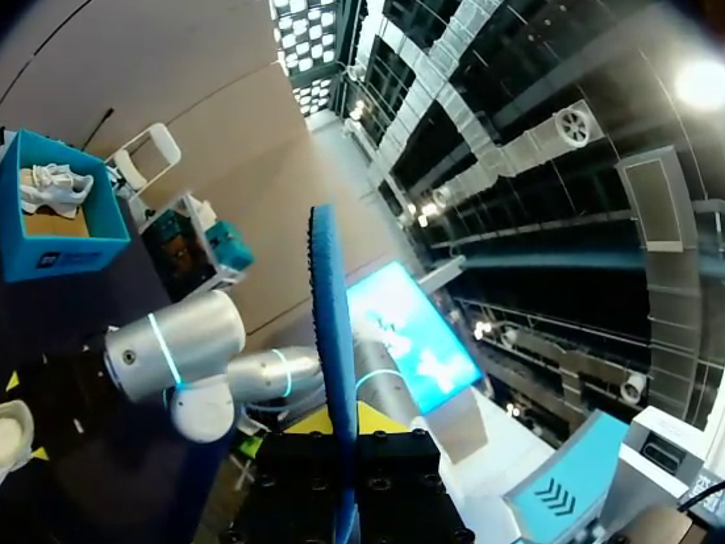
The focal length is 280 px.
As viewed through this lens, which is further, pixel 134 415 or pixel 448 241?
pixel 448 241

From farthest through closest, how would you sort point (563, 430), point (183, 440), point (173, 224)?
point (563, 430) > point (173, 224) > point (183, 440)

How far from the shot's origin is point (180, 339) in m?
0.272

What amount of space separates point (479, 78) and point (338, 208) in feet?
10.743

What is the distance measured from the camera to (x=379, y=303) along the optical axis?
74.73 inches

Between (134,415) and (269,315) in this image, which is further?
(269,315)

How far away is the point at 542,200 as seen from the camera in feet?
12.308

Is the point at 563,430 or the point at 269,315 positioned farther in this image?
the point at 563,430

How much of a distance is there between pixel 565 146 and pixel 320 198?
288.8 cm

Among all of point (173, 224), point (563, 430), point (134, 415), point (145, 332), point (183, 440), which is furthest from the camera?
point (563, 430)

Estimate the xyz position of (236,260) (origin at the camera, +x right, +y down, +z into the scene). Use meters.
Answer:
(-0.905, -0.098, 1.861)

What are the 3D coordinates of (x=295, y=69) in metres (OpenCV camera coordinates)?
(-1.436, -4.634, 4.952)

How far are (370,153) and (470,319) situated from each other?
5194 millimetres

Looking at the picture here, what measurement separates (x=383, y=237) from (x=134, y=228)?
1981mm

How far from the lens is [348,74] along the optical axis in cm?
548.7

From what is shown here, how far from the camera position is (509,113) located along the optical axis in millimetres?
3237

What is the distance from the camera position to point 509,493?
4.360 ft

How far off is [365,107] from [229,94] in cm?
512.8

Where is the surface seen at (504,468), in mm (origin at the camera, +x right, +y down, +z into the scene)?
(1392, 1818, 1907)

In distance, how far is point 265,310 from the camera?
7.275 ft

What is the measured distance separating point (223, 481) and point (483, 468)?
2.344 metres

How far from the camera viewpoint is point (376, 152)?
22.132 feet

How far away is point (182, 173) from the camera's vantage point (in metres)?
2.014
